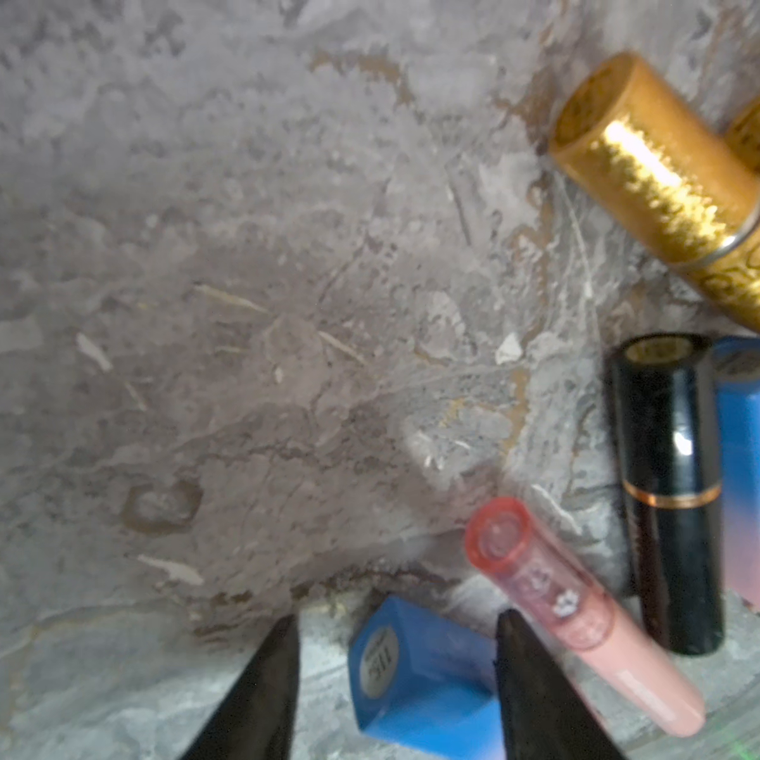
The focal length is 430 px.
Input: In a horizontally flipped copy of this photo, which side of the blue-and-pink lipstick would the pink tube be on: right or left?
Options: right | left
Output: left
Input: A gripper sweeps horizontally across the image from the left edge to the right edge. Which does it pass first, the pink tube or the blue-and-pink lipstick?
Options: the pink tube | the blue-and-pink lipstick
Output: the blue-and-pink lipstick
